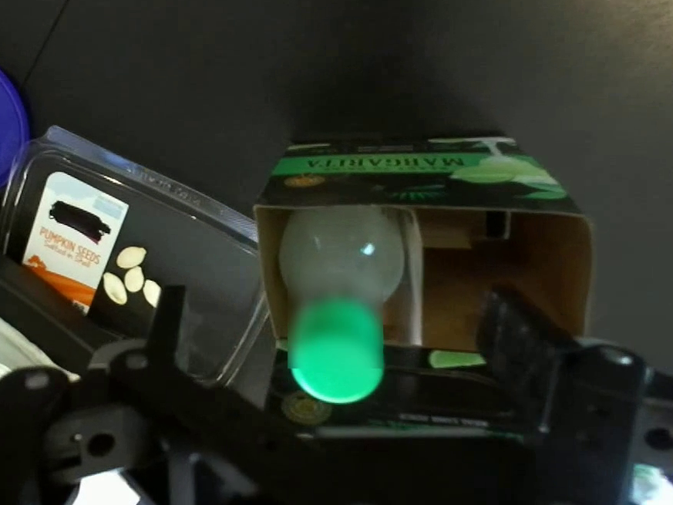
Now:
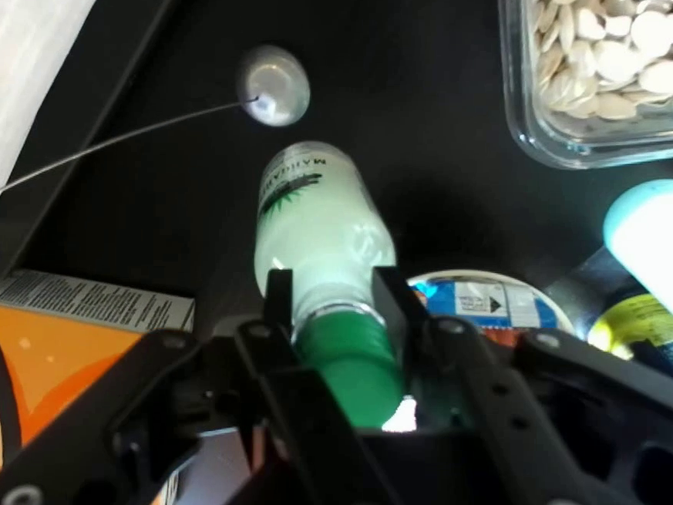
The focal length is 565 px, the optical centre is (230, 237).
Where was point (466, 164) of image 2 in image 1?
out of view
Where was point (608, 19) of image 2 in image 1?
out of view
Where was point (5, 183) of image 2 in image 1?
out of view
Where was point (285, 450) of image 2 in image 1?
on the gripper
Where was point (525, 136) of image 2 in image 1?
out of view
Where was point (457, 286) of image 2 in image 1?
out of view
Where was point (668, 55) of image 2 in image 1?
out of view
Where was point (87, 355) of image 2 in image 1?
out of view
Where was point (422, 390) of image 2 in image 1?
on the gripper
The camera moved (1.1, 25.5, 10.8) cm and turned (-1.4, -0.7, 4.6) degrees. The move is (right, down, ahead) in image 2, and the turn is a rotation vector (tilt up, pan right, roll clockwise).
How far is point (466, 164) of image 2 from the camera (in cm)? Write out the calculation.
Match in image 1: out of view, so can't triangulate
Estimated depth ≈ 29.5 cm
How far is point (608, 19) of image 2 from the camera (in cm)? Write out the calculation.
Match in image 1: out of view, so can't triangulate
Estimated depth ≈ 21.4 cm
